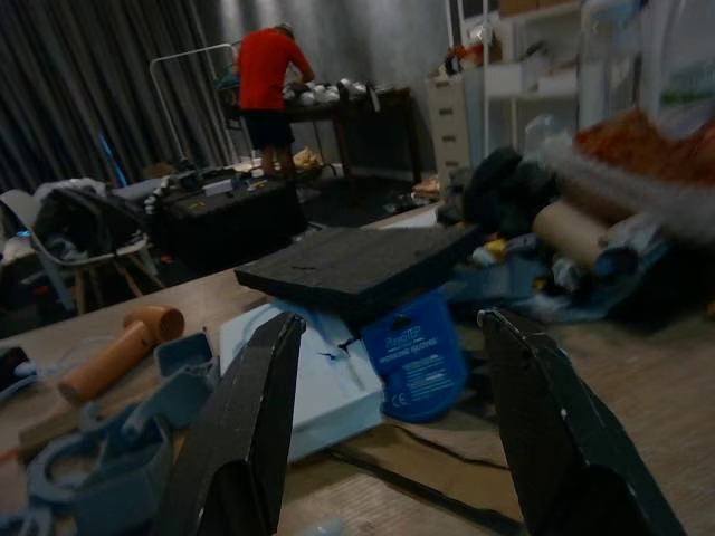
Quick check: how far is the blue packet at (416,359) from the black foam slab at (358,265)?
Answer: 5.1 in
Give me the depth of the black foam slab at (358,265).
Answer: I'd estimate 17.2 in.
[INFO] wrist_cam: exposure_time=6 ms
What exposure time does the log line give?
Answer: The log line gives an exposure time of 6 ms.
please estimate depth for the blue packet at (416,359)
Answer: Somewhere near 13.2 in.
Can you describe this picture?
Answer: A dim, cluttered room is seen past two dark gripper fingers, with a mallet, a white box, a dark slab and a blue packet on a table, and a person in a red shirt standing at another table in the back.
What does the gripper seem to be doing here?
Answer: Reaching toward items on a cluttered table
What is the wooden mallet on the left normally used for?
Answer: It is normally used for striking or tapping things into place.
